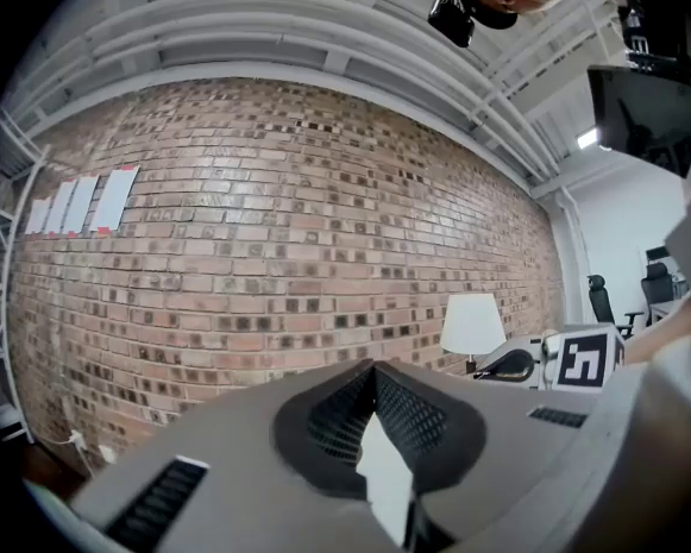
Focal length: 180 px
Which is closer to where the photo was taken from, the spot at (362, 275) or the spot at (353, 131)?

The spot at (362, 275)

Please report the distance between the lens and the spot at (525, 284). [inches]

41.4 inches

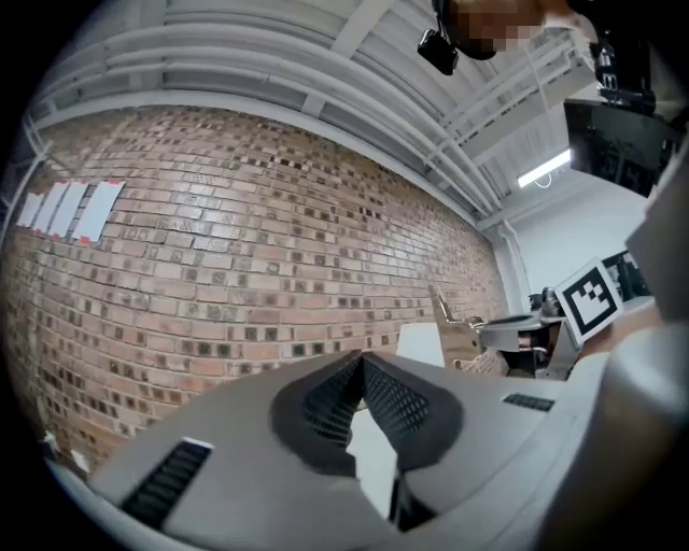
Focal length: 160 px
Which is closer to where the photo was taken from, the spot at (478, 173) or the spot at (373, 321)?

The spot at (373, 321)

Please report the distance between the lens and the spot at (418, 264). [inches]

40.4 inches

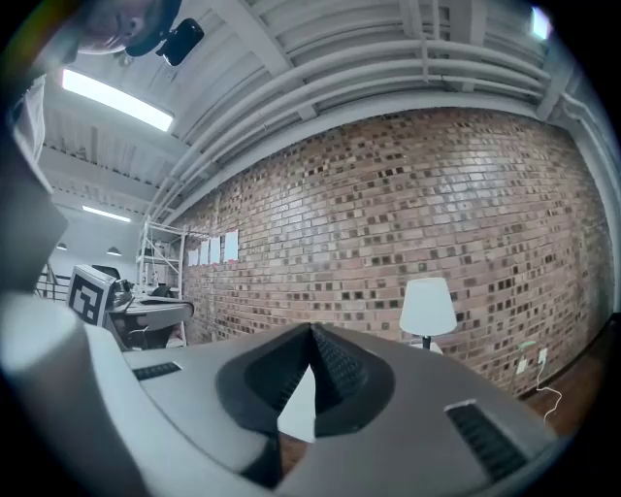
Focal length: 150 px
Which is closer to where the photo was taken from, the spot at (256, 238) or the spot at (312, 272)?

The spot at (312, 272)

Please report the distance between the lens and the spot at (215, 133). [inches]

49.2 inches

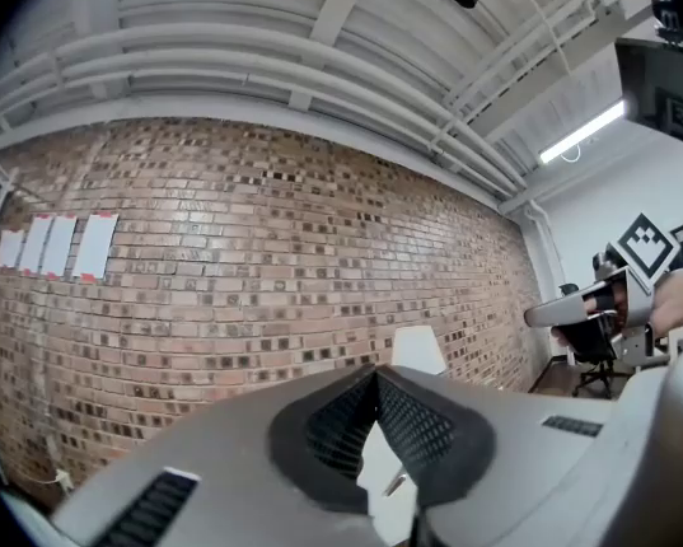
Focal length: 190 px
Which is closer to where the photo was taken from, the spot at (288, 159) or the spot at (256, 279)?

The spot at (256, 279)

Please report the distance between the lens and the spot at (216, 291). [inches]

27.9 inches

